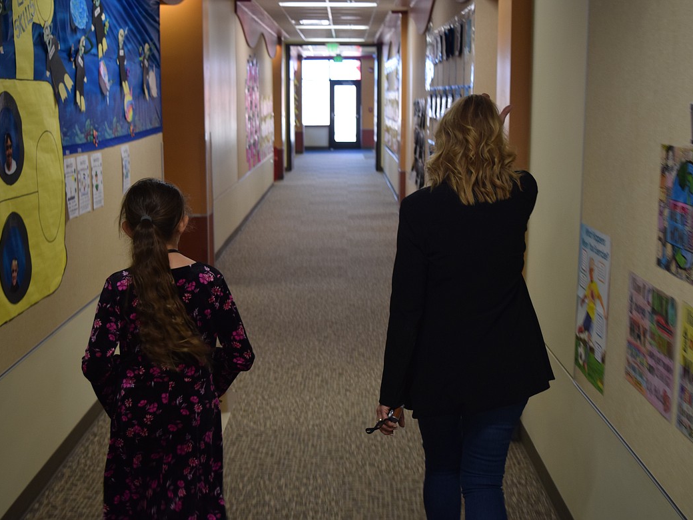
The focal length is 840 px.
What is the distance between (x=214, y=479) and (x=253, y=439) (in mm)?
1663

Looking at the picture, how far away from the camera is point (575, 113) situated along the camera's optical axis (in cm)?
290

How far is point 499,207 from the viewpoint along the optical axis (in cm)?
215

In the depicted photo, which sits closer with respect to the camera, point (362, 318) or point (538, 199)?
point (538, 199)

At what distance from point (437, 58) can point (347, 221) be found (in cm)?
383

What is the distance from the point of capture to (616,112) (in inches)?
94.5

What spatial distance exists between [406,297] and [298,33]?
14.4 m

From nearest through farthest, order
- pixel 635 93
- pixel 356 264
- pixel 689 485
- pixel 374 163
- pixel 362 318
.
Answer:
1. pixel 689 485
2. pixel 635 93
3. pixel 362 318
4. pixel 356 264
5. pixel 374 163

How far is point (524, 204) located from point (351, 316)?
400 centimetres

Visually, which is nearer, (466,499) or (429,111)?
(466,499)

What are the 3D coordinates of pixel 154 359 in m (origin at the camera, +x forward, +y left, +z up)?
(2.09, 0.48, -0.25)

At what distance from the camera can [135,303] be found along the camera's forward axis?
2064mm

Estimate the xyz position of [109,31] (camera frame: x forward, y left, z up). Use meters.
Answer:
(4.53, 1.28, 1.23)

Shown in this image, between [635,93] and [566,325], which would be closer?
[635,93]

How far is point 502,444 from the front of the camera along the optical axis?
2289mm

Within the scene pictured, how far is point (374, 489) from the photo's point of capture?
132 inches

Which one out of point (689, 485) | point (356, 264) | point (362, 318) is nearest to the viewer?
point (689, 485)

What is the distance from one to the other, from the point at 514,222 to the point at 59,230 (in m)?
2.15

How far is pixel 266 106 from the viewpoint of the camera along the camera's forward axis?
1435 cm

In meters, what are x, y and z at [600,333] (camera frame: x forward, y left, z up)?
(2.56, -0.78, -0.23)

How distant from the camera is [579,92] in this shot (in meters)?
2.85

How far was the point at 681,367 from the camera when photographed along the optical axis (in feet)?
6.29

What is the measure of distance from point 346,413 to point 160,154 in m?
2.88
